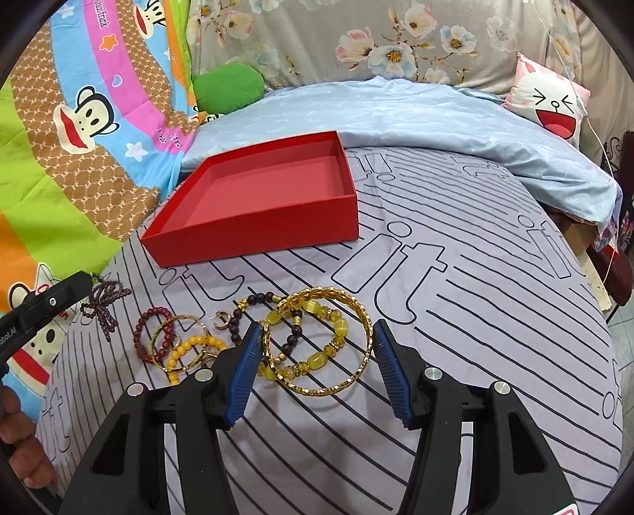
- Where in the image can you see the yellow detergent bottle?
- no yellow detergent bottle in this image
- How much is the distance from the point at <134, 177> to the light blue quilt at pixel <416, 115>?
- 0.660 m
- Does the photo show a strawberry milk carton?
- no
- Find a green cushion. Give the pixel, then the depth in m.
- <228, 87>, 0.795 m
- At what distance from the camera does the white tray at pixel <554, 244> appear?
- white tray not found
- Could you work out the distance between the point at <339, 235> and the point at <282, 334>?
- 0.103 m
